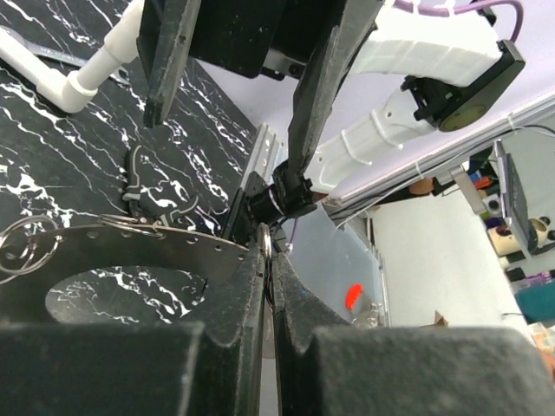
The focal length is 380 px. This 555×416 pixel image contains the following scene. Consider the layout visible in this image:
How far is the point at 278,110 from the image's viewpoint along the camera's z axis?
0.87 m

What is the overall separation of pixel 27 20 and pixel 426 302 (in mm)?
2727

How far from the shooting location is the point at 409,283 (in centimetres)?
285.6

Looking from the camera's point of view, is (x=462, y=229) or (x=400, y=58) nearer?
(x=400, y=58)

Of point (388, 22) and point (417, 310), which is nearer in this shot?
point (388, 22)

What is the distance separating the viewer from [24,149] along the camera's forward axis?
38.8 cm

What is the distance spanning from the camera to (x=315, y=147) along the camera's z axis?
0.14 metres

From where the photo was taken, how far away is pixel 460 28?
36.7 cm

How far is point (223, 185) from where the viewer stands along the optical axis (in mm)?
654

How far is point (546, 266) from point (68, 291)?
3407 mm

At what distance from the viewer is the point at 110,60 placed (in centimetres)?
39.9

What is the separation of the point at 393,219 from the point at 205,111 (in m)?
3.05

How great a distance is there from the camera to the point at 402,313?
272.0cm

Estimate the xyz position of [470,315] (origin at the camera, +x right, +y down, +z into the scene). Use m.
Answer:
(1.229, 0.687, 2.377)

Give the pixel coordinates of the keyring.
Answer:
[266,241]

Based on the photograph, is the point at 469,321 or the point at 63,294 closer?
the point at 63,294

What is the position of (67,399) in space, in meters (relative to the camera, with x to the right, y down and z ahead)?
(-0.017, 0.015, 0.029)

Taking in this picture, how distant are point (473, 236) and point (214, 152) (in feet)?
8.65
